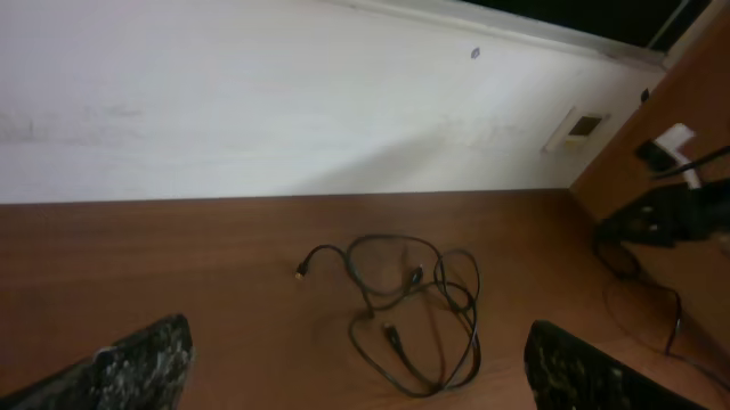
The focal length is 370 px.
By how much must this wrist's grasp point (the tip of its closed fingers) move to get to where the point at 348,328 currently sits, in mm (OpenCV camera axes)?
(-25, 157, 478)

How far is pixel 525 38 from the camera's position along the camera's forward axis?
0.654m

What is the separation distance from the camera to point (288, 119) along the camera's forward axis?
0.611m

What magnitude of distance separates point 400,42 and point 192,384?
0.563m

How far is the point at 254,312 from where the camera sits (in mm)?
547

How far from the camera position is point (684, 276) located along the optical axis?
0.863 m

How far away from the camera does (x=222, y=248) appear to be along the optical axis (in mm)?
610

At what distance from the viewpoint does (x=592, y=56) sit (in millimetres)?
743

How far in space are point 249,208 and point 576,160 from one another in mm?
874

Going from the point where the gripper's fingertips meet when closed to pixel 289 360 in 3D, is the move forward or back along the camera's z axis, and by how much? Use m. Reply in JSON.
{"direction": "forward", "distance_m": 0.417}

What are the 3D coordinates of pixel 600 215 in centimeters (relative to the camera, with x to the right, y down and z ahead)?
(67.0, 2.9, 104.7)

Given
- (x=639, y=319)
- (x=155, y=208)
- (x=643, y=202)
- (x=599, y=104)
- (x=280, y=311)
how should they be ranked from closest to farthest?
1. (x=643, y=202)
2. (x=280, y=311)
3. (x=155, y=208)
4. (x=639, y=319)
5. (x=599, y=104)

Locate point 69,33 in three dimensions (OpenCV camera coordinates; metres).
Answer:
(-0.345, -0.201, 0.427)

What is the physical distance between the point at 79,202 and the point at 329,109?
0.430 meters

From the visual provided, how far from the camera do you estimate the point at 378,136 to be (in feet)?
2.313

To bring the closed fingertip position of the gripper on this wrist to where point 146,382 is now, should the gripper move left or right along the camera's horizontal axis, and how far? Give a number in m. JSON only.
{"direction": "left", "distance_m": 0.044}

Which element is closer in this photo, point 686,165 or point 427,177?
point 686,165

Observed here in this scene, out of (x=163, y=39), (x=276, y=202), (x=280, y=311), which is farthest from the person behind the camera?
(x=276, y=202)

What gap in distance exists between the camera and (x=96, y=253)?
539 millimetres

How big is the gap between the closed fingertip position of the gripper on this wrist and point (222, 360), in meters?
0.466

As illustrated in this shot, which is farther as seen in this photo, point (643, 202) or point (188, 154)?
point (188, 154)

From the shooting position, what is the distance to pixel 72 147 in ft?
1.715

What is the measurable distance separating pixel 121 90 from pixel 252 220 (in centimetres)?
28.2

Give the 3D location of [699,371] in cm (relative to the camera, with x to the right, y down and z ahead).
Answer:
(66.5, 33.1, 73.0)

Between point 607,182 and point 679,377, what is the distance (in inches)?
20.31

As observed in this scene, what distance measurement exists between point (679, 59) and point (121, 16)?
3.667 feet

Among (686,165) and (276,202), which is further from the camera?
(276,202)
